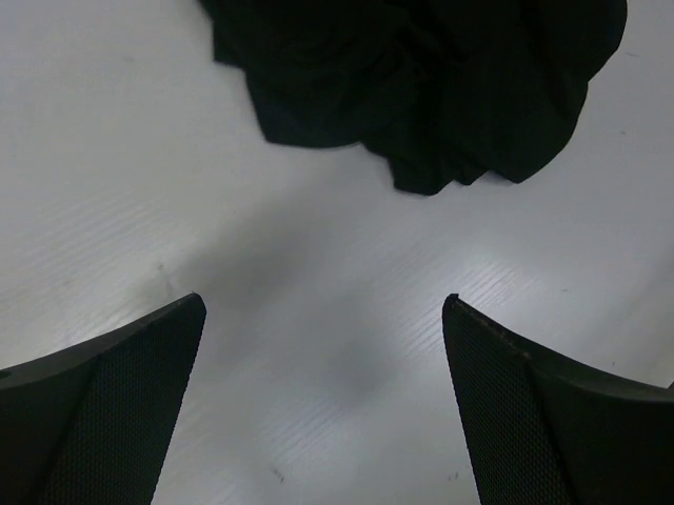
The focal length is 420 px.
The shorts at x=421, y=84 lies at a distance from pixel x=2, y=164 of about 24 centimetres.
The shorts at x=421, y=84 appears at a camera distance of 25 centimetres.
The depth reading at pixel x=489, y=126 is 25 centimetres.
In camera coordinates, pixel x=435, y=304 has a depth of 28 centimetres.
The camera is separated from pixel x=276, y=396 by 24 centimetres.
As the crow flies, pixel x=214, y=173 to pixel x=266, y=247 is 5 centimetres.
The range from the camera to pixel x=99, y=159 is 23 centimetres.
